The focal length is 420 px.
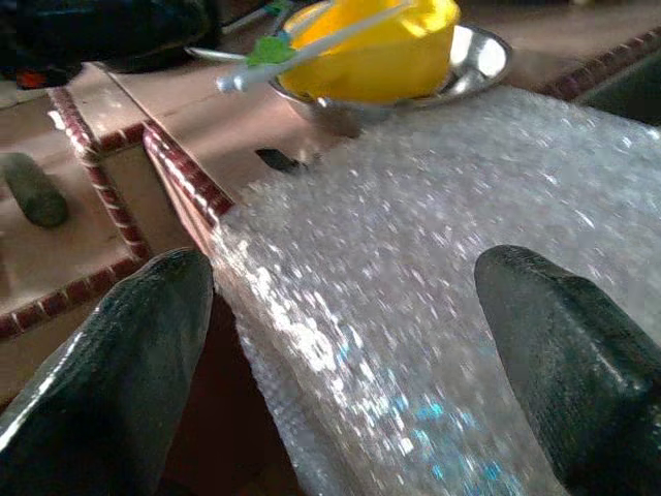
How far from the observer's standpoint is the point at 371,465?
11.0 centimetres

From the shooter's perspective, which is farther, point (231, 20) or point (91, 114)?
point (231, 20)

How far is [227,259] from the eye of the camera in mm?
183

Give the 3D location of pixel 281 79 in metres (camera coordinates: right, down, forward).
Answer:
(-0.030, -0.096, 0.250)

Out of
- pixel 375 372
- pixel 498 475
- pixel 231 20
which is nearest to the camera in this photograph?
pixel 498 475

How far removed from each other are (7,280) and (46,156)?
0.754 feet

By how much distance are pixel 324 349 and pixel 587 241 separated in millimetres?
93

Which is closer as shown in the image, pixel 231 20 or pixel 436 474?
pixel 436 474

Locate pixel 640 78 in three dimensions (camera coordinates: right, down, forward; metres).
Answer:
(0.239, -0.123, 0.320)

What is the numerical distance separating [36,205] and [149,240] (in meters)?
0.144

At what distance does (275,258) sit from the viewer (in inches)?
6.74

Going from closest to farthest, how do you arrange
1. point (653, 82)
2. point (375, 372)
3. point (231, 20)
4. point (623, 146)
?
1. point (375, 372)
2. point (623, 146)
3. point (653, 82)
4. point (231, 20)

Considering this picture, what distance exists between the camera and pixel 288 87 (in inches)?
9.87

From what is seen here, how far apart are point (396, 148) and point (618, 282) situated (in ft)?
0.368

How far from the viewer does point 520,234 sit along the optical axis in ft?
0.474

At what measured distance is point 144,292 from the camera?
72 mm

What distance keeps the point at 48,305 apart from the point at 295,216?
0.272 metres

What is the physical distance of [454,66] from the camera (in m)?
0.263

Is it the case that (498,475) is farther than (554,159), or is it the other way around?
(554,159)

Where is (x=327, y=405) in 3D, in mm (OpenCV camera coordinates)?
(-1, 50, 125)

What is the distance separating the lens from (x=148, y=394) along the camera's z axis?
65 mm

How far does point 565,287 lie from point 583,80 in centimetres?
29.1

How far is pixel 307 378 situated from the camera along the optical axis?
134 millimetres
